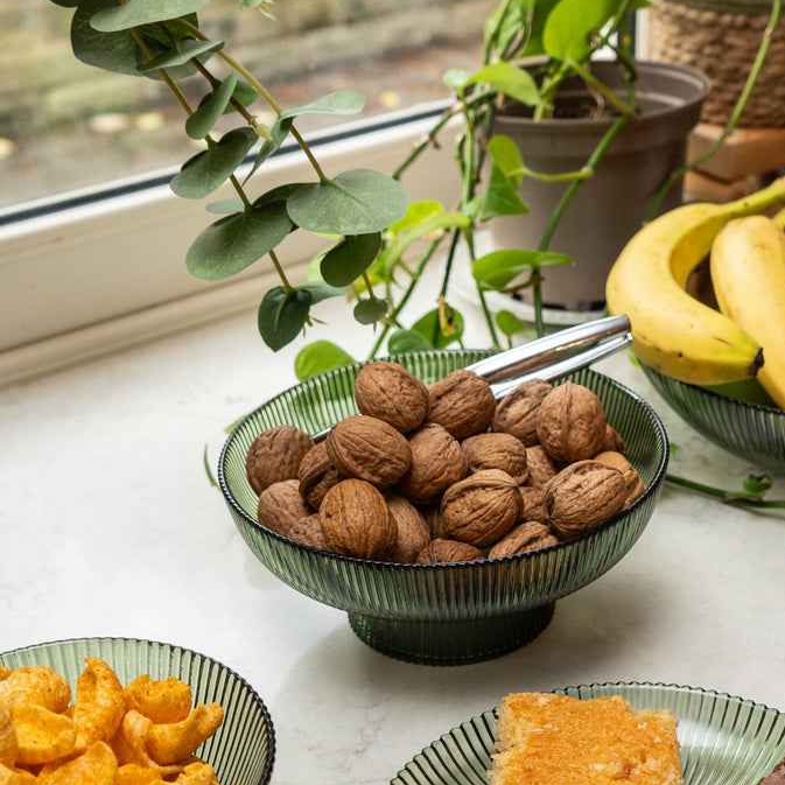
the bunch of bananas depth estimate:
91.5 centimeters.
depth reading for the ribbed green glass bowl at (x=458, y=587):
74.3 centimeters.
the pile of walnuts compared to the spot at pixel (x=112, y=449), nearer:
The pile of walnuts.
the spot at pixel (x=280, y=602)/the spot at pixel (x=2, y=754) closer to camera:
The spot at pixel (x=2, y=754).
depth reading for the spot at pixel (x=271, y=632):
83.5 centimeters.
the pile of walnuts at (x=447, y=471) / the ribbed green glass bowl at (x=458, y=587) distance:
6.5 centimeters.
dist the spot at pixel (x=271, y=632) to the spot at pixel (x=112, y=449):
21.3 centimeters.
